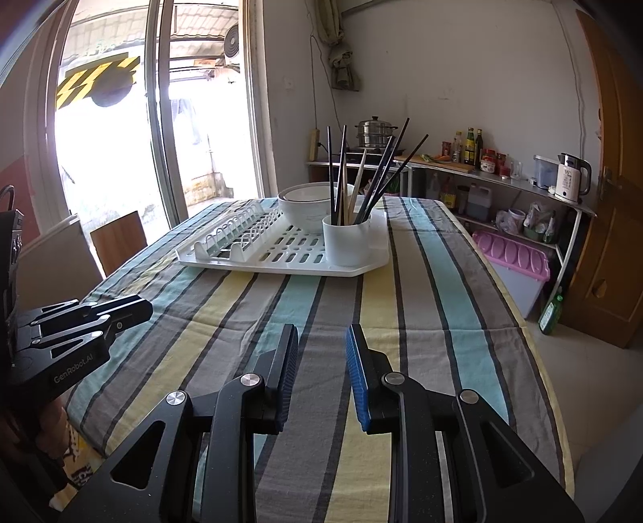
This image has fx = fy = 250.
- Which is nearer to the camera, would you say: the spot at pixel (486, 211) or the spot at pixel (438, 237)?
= spot at pixel (438, 237)
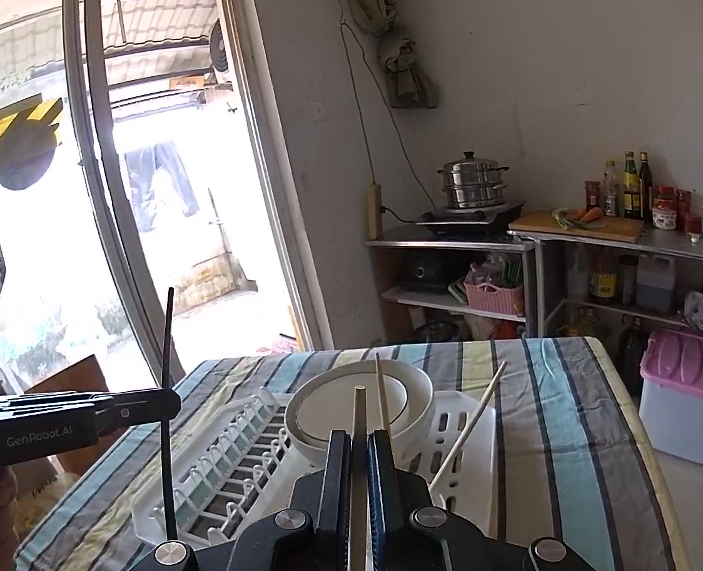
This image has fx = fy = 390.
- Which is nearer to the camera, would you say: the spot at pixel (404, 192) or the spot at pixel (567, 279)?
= spot at pixel (567, 279)
